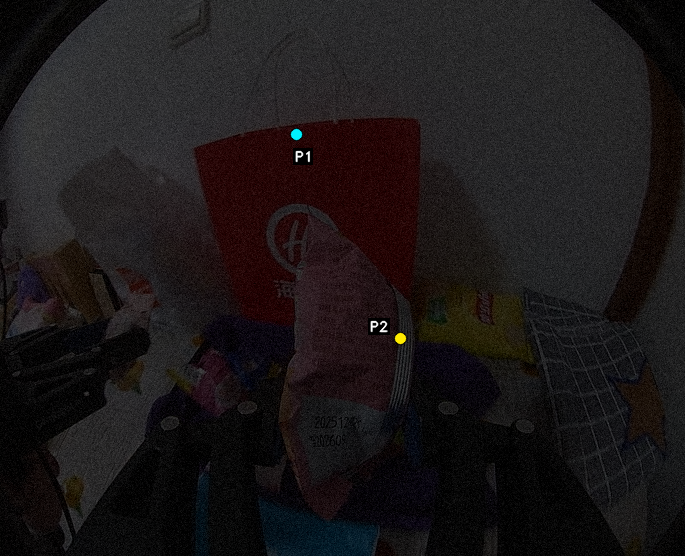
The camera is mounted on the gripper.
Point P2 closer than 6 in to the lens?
yep
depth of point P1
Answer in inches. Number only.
7.6
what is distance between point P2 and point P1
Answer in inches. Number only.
7.6
